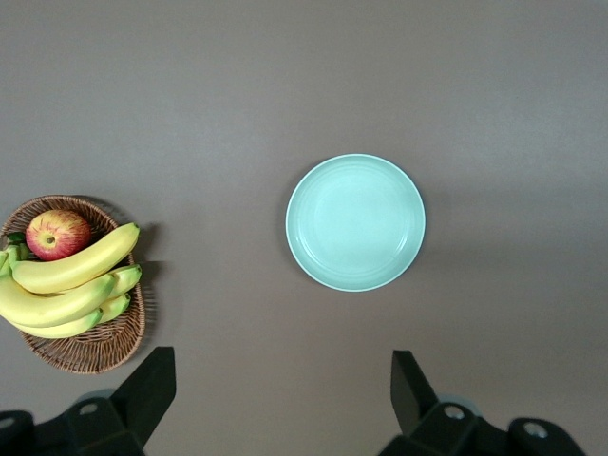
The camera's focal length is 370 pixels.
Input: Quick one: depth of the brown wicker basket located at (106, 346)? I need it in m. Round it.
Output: approx. 0.58m
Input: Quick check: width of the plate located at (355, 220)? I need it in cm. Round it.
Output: approx. 20cm
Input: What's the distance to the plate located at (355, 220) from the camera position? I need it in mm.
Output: approx. 546mm
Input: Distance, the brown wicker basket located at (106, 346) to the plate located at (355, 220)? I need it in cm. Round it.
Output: approx. 44cm
